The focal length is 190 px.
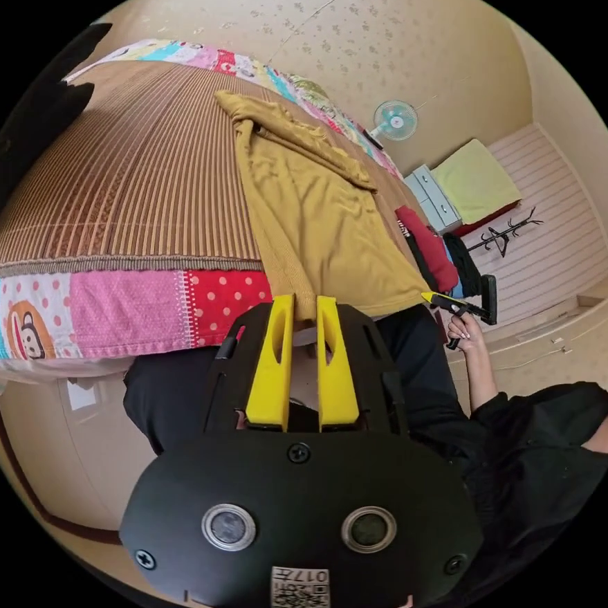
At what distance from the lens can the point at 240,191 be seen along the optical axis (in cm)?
24.9

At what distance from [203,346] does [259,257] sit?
0.12 meters

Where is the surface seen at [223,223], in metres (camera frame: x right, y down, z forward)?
(-0.098, -0.098, 0.215)

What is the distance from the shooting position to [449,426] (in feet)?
1.12

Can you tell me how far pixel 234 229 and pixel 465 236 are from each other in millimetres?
2780

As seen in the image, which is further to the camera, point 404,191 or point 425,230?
point 404,191

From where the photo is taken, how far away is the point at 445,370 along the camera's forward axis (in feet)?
1.58

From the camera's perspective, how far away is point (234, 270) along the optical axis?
0.688 feet

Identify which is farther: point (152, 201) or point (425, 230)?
point (425, 230)

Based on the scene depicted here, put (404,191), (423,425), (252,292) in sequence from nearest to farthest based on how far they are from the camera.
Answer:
(252,292) < (423,425) < (404,191)

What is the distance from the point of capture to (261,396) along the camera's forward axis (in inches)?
2.68

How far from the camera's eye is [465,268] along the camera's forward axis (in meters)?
0.75

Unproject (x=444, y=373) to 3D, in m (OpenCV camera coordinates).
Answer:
(0.422, 0.210, 0.475)

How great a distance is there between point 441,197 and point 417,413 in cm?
246.4

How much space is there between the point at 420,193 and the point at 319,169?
7.788 feet

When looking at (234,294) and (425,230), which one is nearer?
(234,294)

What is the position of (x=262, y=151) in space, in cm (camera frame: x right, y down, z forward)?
(-8.2, -29.5, 30.4)

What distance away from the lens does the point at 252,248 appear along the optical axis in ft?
0.76

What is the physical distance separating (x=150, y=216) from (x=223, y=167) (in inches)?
5.82

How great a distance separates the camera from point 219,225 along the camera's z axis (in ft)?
0.69

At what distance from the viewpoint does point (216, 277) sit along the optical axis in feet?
0.64

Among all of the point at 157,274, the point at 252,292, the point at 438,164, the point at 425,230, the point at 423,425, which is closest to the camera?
the point at 157,274

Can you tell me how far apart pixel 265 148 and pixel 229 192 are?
171 mm
